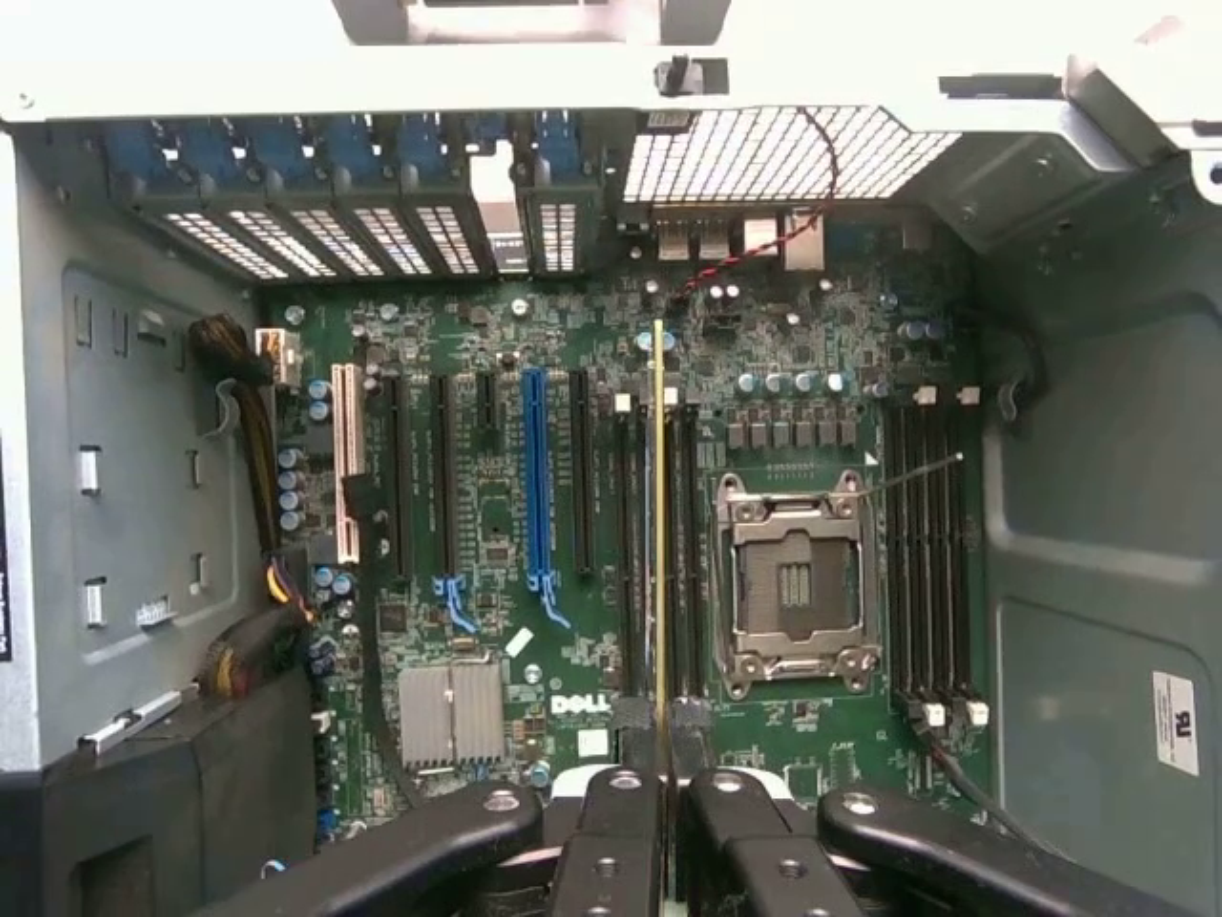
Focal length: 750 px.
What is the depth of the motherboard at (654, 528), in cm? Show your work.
Actual span ≈ 30.9 cm
Opposite edges: (306, 552), (980, 506)
Apparent span = √((980 - 306)² + (552 - 506)²) = 676 px
Depth = focal length × actual span / apparent span = 750 × 30.9 / 676 = 34.3 cm
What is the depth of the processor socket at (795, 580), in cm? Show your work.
Actual span ≈ 8.2 cm
Opposite edges: (793, 495), (799, 676)
Apparent span = √((799 - 793)² + (676 - 495)²) = 181 px
Depth = focal length × actual span / apparent span = 750 × 8.2 / 181 = 34.0 cm
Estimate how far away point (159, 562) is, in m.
0.250
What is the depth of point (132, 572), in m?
0.233
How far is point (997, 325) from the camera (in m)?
0.335
